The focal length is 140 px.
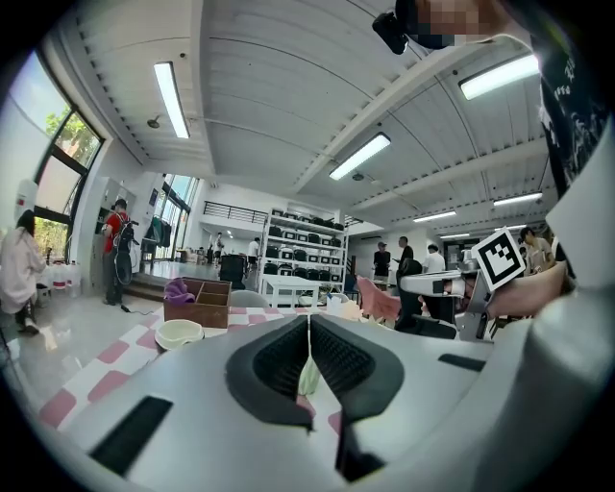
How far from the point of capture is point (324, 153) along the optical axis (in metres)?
2.14

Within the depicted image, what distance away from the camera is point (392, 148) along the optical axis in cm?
186.5

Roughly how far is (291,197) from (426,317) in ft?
11.51

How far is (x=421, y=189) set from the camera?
2509 millimetres

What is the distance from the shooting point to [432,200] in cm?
305.8

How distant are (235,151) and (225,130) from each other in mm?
529

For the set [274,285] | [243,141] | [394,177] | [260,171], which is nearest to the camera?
[274,285]

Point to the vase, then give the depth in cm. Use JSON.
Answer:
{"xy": [308, 376], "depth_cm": 17.6}

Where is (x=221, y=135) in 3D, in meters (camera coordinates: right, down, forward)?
(-1.423, -1.845, 1.850)

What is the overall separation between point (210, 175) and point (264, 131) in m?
1.74

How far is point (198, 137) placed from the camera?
1.84 m

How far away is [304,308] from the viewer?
2.179ft

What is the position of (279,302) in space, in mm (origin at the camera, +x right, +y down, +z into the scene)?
(-557, 1115, 2736)

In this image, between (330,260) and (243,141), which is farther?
(330,260)

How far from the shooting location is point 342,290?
3402mm

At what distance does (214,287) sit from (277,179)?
10.924 feet

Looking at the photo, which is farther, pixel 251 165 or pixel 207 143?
pixel 251 165

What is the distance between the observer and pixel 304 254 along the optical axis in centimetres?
312.4
